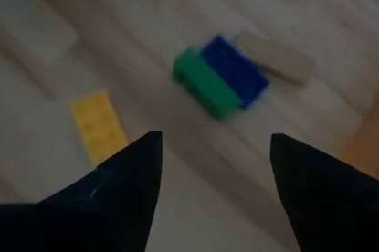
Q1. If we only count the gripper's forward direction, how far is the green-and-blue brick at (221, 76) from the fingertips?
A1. 14.3 centimetres

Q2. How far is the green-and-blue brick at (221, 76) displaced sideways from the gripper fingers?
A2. 1.4 centimetres to the right

